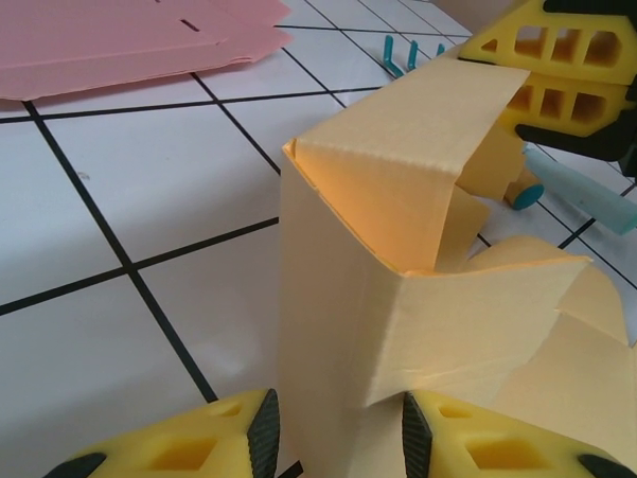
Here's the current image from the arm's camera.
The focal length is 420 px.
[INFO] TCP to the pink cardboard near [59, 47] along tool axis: 7.8 inches
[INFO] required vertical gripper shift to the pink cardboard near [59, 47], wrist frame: up 2.9 inches
